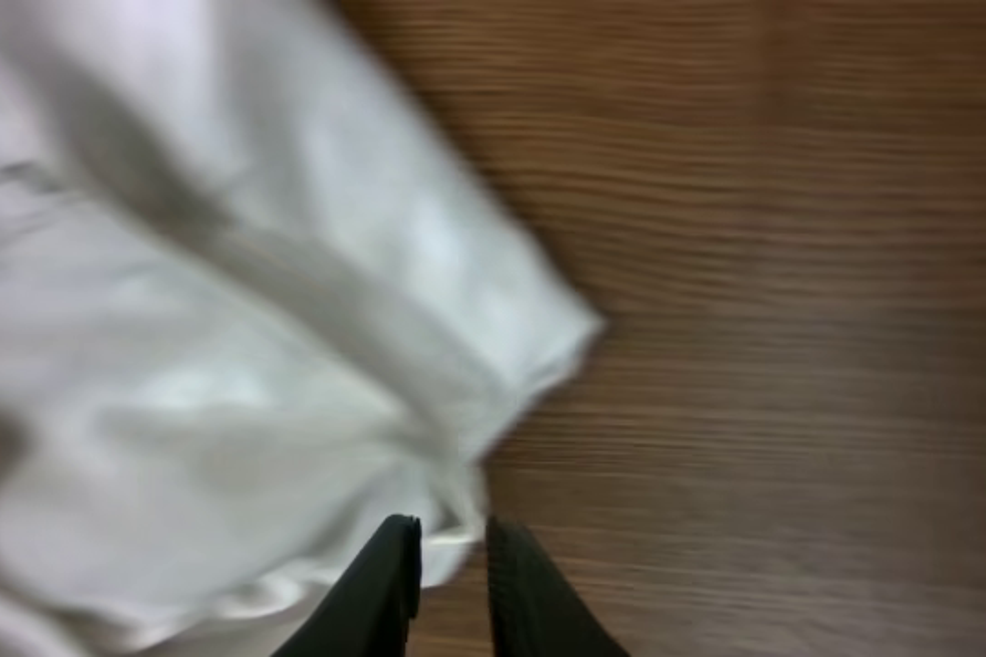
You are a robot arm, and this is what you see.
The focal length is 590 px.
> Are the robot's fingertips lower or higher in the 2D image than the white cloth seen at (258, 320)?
lower
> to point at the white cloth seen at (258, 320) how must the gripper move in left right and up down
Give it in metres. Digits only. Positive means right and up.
-0.049, 0.011
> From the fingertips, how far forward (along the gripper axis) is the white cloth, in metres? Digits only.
0.064
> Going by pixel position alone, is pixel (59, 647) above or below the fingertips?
below
